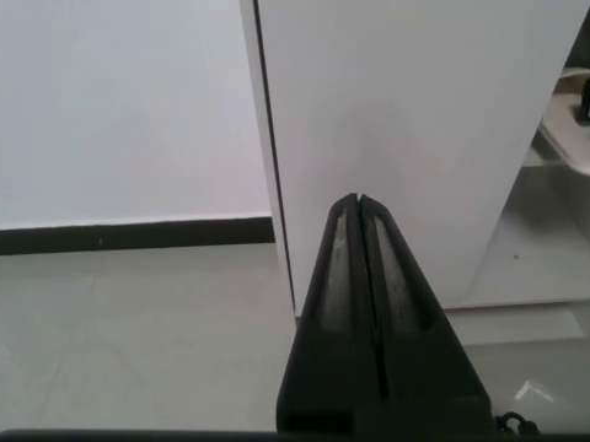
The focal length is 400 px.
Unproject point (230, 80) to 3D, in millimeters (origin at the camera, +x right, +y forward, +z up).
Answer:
(-78, 493, 170)

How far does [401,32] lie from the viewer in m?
0.24

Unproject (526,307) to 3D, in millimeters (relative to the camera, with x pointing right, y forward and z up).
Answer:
(336, 555, -126)

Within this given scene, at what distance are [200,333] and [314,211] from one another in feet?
1.10

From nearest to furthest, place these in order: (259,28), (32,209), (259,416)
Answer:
(259,28) → (259,416) → (32,209)

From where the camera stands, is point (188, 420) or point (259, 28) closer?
point (259, 28)

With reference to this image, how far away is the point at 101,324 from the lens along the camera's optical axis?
0.61 metres

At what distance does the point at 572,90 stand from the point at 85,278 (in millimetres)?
701

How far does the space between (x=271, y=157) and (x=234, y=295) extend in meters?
0.36

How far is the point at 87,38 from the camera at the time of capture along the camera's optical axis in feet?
1.53

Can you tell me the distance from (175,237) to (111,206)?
10.4 cm

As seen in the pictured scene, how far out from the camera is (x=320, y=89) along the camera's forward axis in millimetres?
262

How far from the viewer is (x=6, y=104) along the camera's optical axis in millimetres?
525

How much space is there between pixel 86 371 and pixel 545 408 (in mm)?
614

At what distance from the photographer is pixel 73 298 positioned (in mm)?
638

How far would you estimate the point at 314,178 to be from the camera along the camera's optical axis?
1.029 ft

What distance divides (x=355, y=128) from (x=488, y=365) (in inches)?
16.76

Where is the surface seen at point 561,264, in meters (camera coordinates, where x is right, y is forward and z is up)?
(0.335, 0.478, -0.055)

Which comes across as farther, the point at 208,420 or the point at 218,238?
the point at 218,238

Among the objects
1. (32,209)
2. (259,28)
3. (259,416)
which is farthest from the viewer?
(32,209)

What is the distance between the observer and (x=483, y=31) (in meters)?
0.23

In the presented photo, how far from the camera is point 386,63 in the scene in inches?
9.81
